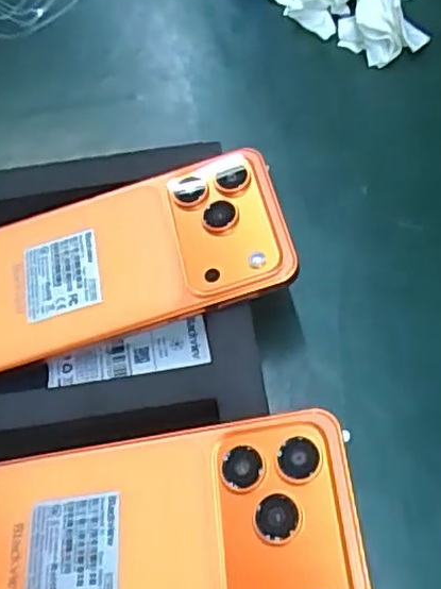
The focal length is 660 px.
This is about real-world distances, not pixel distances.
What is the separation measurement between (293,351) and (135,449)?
0.09 meters

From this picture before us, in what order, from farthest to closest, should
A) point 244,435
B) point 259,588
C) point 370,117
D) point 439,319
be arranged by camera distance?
point 370,117, point 439,319, point 244,435, point 259,588

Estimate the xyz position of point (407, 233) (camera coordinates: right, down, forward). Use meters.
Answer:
(0.097, -0.032, 0.340)

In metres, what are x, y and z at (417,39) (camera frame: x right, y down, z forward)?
(0.121, -0.156, 0.392)

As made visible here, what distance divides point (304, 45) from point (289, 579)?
1.034 feet

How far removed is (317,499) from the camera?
0.23 meters

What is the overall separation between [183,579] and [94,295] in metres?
0.12

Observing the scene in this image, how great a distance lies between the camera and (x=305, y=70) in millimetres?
400

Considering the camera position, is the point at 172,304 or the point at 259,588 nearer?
the point at 259,588

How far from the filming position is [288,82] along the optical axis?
0.40m

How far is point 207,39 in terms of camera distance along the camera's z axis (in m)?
0.41

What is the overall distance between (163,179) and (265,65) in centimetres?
13.8

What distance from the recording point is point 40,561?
0.25 m

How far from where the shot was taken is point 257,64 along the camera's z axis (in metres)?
0.41

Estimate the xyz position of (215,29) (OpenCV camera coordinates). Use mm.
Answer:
(-3, -174, 421)

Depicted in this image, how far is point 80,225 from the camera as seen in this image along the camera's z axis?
319 millimetres

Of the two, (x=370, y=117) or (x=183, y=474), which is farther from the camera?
(x=370, y=117)

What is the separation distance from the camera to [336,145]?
37.0 cm

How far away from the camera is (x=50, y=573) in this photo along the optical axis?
249mm

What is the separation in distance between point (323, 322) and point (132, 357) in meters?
0.09

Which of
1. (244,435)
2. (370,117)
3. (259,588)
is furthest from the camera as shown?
(370,117)
